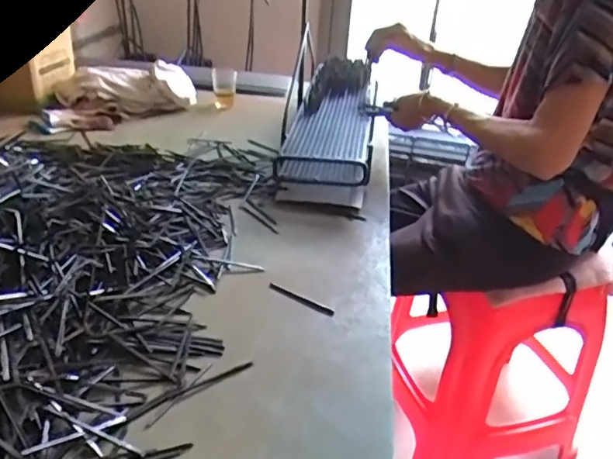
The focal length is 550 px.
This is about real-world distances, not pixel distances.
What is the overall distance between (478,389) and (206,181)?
68.3 cm

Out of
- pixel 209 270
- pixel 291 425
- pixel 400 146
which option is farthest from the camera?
pixel 400 146

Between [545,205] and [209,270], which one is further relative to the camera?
[545,205]

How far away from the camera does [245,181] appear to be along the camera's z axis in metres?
0.987

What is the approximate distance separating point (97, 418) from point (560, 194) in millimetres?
751

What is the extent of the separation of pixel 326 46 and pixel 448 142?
0.627 metres

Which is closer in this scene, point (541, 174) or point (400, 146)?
point (541, 174)

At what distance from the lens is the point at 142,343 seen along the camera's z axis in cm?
59.9

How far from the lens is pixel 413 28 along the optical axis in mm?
2159

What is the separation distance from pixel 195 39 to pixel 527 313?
1.446m

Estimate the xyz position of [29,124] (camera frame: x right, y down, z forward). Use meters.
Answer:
(-0.580, -0.221, 1.163)

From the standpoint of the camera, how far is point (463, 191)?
1045 millimetres

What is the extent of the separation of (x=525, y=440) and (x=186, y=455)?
93.6 centimetres

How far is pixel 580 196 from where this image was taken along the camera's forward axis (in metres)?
0.917

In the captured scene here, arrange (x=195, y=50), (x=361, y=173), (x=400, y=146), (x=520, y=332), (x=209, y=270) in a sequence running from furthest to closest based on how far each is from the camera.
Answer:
(x=400, y=146)
(x=195, y=50)
(x=520, y=332)
(x=361, y=173)
(x=209, y=270)

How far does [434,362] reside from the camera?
1374 millimetres

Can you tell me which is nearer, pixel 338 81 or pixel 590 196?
pixel 590 196

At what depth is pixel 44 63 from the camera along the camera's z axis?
123.7 cm

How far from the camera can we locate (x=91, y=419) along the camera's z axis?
504 millimetres

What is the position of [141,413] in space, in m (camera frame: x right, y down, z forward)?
(-0.156, 0.175, 0.525)

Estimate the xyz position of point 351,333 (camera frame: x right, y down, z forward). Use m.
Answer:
(0.054, 0.123, 0.658)

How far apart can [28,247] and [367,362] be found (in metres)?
0.390

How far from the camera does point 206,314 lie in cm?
65.6
